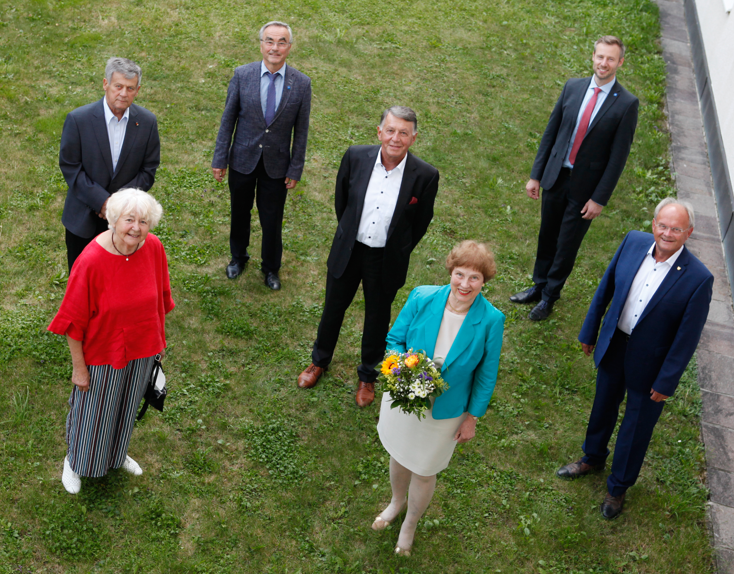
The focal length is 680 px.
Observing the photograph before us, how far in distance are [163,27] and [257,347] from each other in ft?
23.6

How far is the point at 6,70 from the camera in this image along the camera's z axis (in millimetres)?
9634

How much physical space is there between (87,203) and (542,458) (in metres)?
4.35

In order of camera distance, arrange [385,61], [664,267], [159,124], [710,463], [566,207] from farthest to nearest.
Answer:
[385,61], [159,124], [566,207], [710,463], [664,267]

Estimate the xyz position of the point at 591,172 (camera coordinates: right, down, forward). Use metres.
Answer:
(2.23, -1.13, 6.74)

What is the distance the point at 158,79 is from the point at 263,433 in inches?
261

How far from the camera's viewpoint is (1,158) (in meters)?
8.12

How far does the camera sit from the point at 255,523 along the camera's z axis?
493 centimetres

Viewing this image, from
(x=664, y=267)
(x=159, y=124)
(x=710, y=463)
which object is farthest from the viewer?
(x=159, y=124)

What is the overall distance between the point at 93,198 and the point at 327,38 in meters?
7.31

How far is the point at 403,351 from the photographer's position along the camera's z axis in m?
4.53

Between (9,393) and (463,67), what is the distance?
29.3ft

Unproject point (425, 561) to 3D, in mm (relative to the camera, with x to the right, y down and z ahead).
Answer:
(424, 1985, 4902)

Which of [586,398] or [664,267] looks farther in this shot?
[586,398]

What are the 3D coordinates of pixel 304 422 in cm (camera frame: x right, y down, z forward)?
(-54, 117, 582)

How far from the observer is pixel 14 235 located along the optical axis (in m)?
7.08

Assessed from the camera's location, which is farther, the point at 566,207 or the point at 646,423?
the point at 566,207

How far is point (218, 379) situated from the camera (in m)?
6.06

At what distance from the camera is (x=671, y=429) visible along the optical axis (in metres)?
6.23

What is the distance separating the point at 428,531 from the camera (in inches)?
201

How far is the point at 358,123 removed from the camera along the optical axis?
9.95 meters

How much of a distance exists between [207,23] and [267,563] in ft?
31.3

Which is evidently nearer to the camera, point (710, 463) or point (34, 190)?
point (710, 463)
